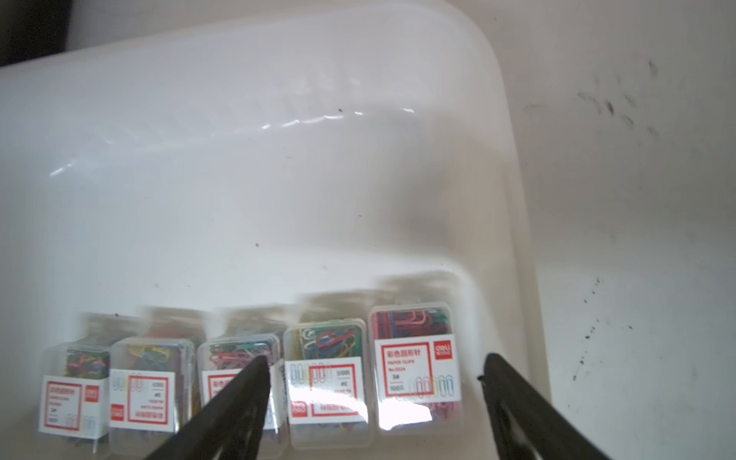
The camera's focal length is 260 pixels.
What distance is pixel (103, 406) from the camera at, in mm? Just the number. 174
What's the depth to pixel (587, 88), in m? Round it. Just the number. 0.18
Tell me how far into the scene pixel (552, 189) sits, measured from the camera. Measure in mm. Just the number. 176
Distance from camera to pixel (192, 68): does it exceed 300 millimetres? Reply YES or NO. NO.
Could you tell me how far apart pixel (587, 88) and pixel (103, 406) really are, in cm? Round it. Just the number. 39
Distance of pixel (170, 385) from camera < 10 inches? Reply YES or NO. YES.
